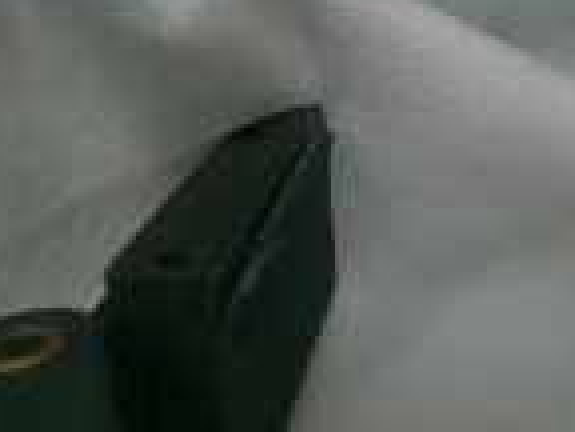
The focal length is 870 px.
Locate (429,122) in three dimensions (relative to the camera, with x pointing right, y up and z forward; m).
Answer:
(0.017, 0.011, 0.105)

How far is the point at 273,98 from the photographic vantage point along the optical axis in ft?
0.33

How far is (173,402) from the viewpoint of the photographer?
3.04 inches

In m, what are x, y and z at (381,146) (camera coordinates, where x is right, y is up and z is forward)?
(0.012, 0.009, 0.108)

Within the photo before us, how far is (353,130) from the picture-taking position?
107mm

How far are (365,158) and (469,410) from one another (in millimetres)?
37

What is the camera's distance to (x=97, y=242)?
4.07 inches

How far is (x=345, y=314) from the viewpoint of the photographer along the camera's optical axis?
113 millimetres

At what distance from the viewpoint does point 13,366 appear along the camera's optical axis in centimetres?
7.5

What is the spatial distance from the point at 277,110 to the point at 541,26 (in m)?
0.05

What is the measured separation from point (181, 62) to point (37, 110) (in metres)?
0.01

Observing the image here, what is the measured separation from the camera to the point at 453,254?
118mm

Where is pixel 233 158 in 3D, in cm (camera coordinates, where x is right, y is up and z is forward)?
(-0.5, 0.6, 9.4)

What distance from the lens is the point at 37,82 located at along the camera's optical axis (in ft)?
0.31

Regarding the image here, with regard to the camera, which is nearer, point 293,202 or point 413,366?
point 293,202

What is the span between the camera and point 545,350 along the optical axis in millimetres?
122

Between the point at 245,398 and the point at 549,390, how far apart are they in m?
0.06
